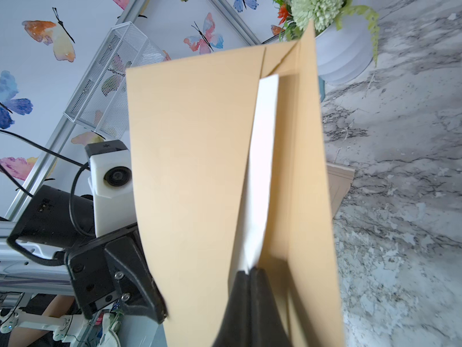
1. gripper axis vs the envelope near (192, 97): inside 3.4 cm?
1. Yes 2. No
2
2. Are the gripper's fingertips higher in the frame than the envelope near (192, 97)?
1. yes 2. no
2
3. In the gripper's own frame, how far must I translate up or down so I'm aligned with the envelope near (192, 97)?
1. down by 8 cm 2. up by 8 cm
2
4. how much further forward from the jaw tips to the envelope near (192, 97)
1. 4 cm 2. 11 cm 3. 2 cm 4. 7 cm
1
